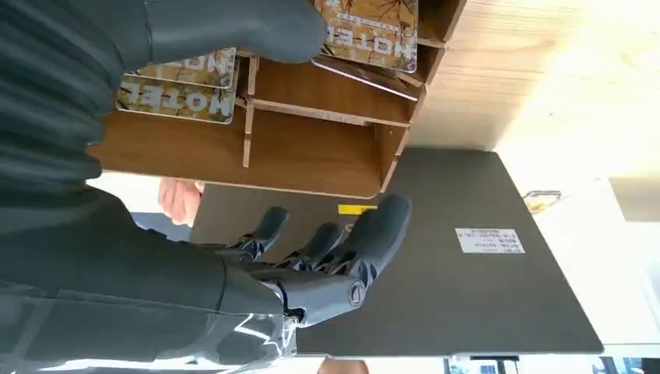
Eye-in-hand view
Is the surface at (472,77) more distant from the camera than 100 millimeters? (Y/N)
Y

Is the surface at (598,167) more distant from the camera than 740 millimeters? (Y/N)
N

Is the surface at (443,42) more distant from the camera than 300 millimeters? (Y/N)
N

